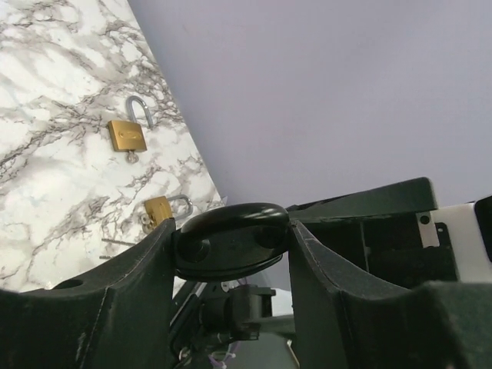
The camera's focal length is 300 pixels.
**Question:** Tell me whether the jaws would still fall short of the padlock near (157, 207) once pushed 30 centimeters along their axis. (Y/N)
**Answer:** N

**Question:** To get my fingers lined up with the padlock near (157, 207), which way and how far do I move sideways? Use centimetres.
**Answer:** left 15.2

